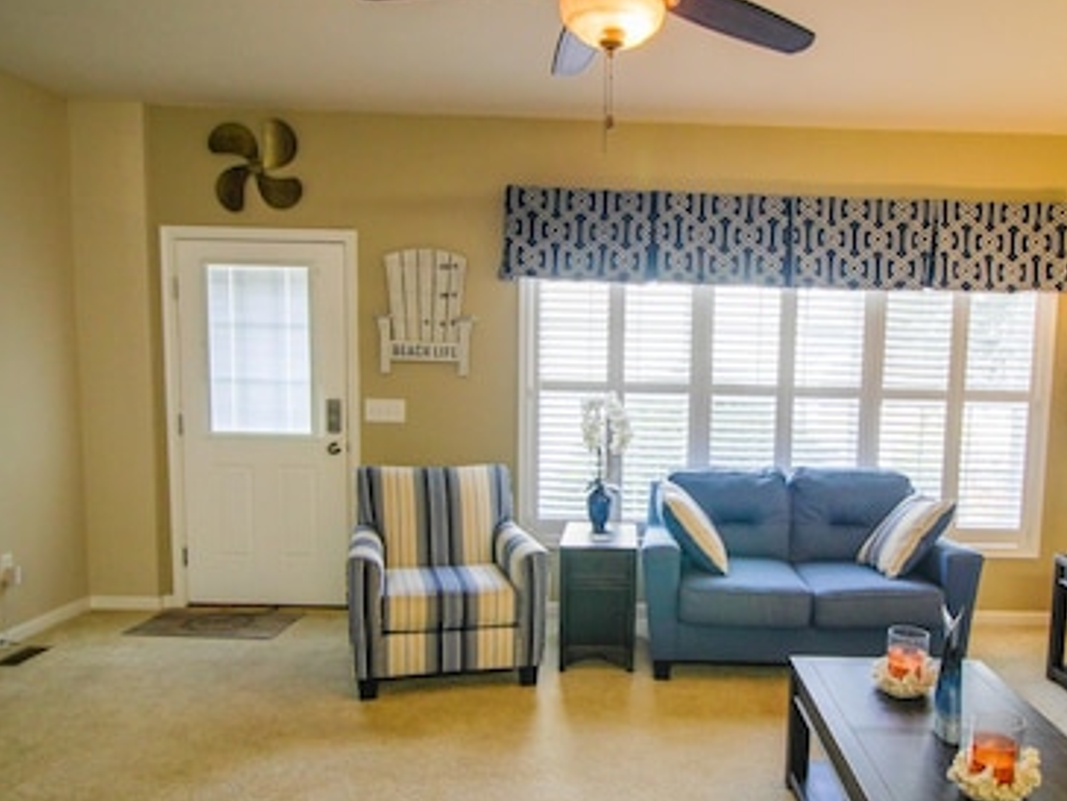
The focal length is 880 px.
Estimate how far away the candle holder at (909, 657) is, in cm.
268.8
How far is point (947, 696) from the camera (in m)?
2.40
